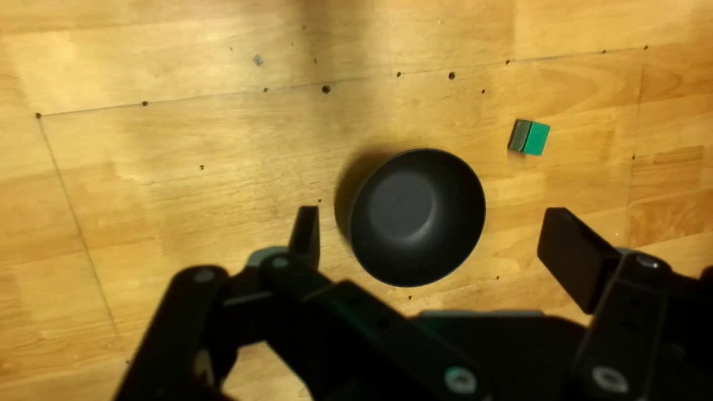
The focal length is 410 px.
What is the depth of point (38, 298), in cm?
45.2
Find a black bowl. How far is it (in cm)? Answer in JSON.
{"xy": [401, 208], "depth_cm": 52.2}
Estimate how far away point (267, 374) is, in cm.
53.1
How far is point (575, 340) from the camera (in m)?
0.084
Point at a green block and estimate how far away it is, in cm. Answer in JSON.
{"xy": [529, 137], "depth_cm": 51.9}
